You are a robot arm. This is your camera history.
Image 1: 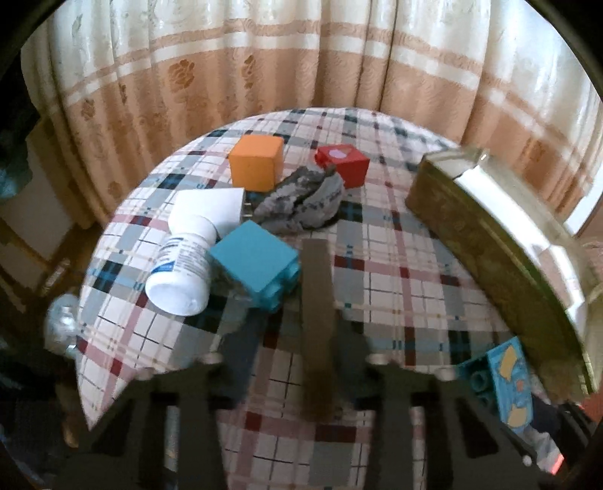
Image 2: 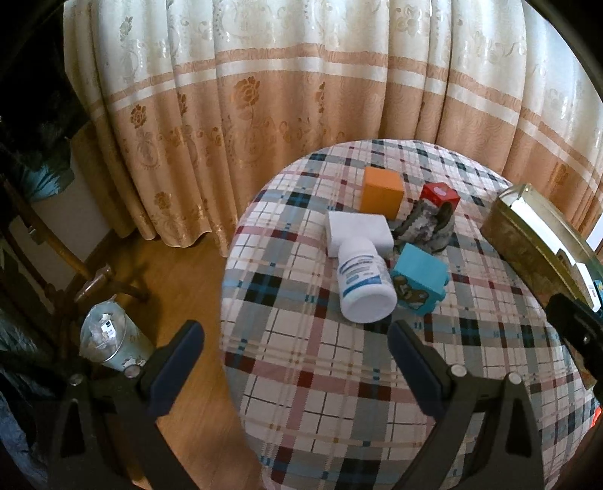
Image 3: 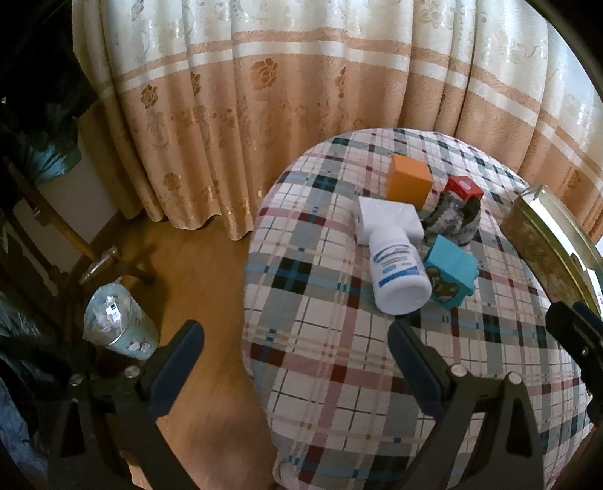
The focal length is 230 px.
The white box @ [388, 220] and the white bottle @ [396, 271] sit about 58 mm from each other.
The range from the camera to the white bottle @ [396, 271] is 120 mm.
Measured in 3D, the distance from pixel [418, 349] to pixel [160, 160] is 879 mm.
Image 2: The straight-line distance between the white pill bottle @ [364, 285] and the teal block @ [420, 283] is 43 mm.
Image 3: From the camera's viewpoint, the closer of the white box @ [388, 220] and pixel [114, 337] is the white box @ [388, 220].
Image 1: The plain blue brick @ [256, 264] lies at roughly 114 mm from the camera.
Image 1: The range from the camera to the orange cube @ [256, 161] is 170 mm.
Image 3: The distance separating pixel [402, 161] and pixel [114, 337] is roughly 754 mm.
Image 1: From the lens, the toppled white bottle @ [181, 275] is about 102 mm away.
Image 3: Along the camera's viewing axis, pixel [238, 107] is 470 mm out.
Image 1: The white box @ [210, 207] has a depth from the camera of 150 mm.
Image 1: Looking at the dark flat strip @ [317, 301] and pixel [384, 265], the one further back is pixel [384, 265].
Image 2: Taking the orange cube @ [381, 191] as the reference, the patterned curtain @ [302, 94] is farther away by 196 mm.
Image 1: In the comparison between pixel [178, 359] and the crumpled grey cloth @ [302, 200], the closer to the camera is pixel [178, 359].
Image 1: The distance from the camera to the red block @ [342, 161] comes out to 178 mm.
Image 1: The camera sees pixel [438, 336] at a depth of 123 mm.
